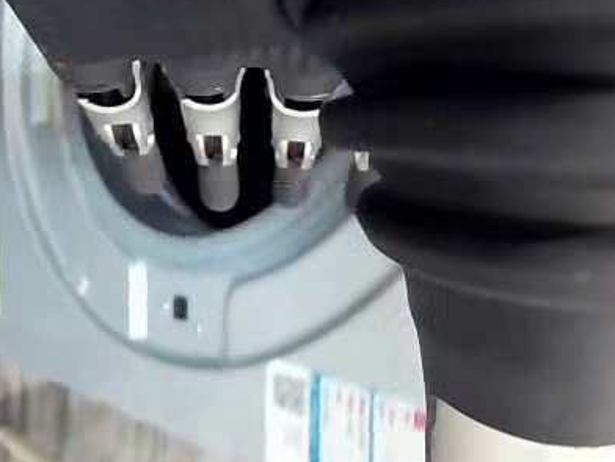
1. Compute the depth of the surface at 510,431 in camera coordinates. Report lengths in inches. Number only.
2.5
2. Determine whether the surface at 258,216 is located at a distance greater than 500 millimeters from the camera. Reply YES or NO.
NO
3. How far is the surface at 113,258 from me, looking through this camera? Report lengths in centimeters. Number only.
36.6
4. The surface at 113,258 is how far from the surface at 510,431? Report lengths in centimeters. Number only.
35.4
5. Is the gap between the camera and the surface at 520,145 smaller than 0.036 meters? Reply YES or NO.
NO
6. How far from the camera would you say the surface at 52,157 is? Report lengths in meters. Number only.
0.414
